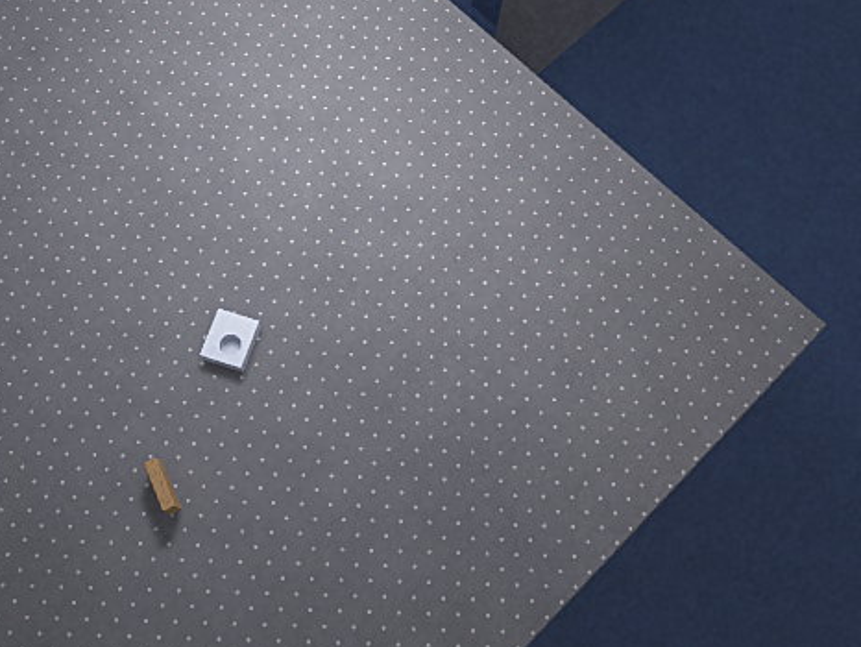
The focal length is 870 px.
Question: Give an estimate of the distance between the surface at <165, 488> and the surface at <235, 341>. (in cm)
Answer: Approx. 18.9 centimetres.

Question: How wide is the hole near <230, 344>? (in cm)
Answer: Approx. 2.6 centimetres.

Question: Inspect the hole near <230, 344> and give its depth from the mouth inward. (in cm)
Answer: Approx. 1.4 centimetres.

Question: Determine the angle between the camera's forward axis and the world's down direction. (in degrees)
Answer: Approx. 18 degrees.

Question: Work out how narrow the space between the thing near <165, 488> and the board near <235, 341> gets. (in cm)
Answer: Approx. 12.6 centimetres.

